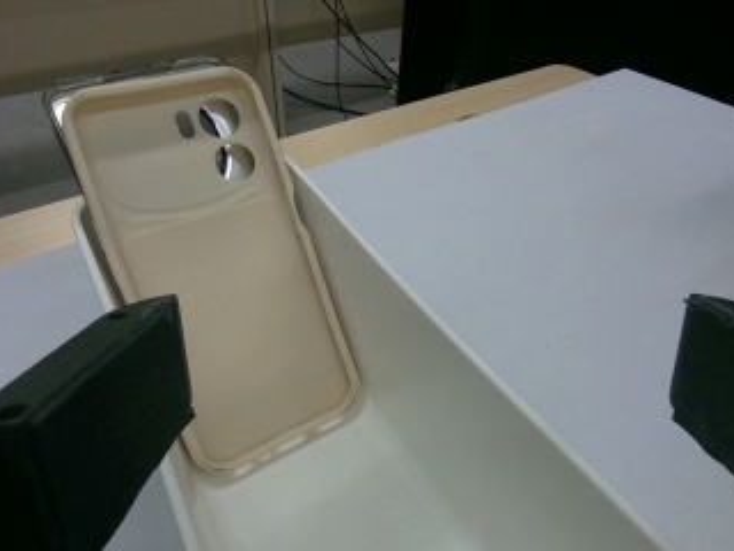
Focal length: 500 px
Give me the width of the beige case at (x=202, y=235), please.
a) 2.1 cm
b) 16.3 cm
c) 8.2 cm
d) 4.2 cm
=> c
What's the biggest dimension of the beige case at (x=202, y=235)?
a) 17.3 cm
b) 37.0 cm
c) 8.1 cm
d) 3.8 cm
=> a
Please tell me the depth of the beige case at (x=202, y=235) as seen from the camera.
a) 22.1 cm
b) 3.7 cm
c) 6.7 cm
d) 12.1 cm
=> a
